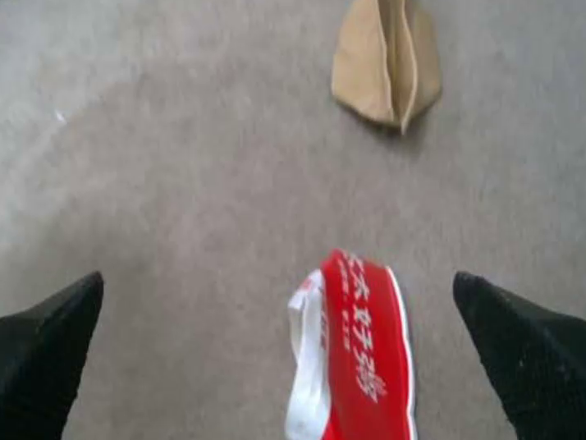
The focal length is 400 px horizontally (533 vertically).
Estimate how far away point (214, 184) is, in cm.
36.3
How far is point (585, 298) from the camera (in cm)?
26.1
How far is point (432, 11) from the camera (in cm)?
41.5
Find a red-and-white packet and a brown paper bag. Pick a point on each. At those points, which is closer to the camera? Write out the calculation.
Red-and-white packet: pixel (349, 423), depth ≈ 21.9 cm
Brown paper bag: pixel (385, 72), depth ≈ 35.2 cm
Compare the depths: 21.9 < 35.2
Answer: red-and-white packet
